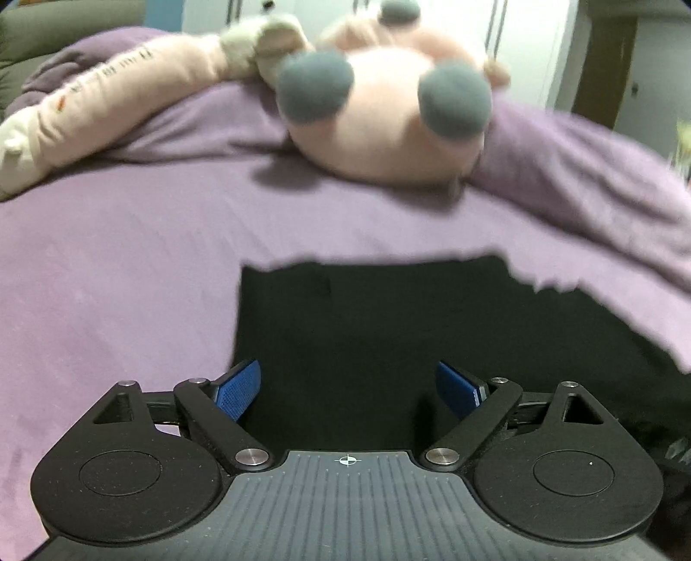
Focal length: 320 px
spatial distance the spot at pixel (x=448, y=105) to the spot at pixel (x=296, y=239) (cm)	21.8
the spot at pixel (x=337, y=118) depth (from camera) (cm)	37.1
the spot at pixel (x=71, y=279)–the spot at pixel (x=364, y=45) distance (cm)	52.8
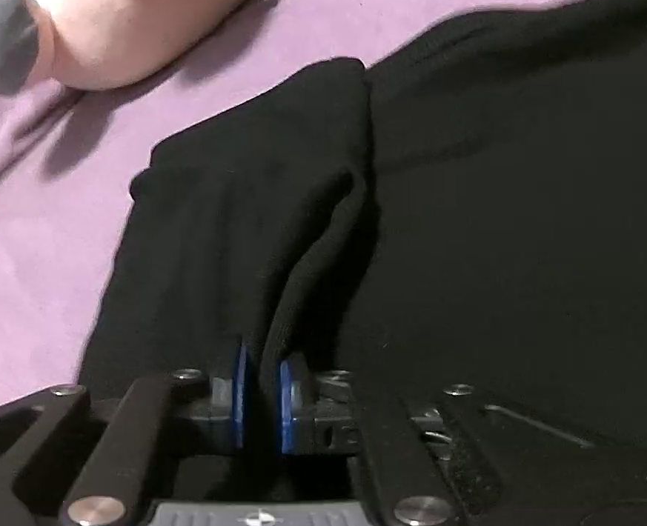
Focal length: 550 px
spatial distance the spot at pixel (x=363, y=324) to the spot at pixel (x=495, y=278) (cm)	4.0
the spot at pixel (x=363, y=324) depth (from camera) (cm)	15.6
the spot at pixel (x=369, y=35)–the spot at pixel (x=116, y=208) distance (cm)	19.0
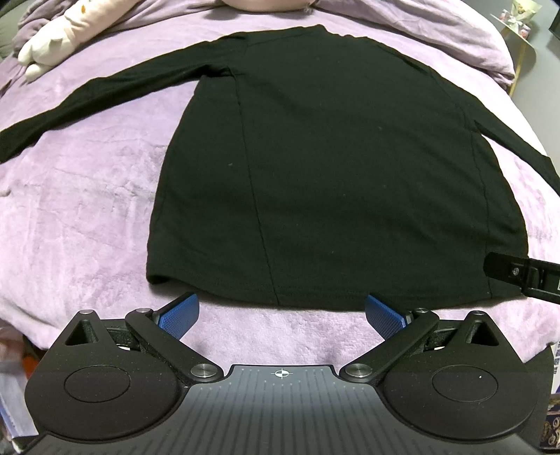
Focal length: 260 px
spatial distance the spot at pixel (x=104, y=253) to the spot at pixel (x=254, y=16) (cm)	64.2
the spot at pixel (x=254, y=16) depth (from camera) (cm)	49.8
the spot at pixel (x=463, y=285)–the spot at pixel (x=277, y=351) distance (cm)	19.9
